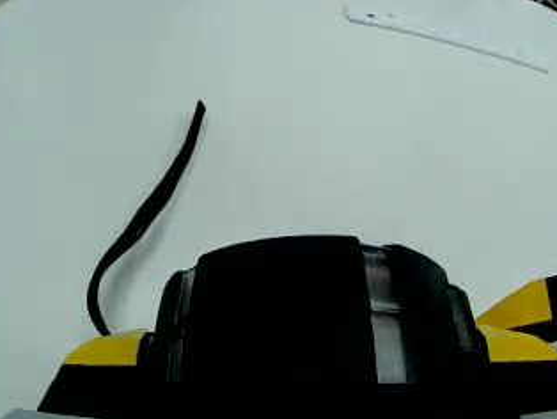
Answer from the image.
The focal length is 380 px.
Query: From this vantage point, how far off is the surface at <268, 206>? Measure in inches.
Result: About 7.6 inches.
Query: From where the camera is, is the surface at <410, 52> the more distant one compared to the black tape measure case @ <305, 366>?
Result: Yes.
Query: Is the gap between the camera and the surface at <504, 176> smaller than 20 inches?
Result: Yes.
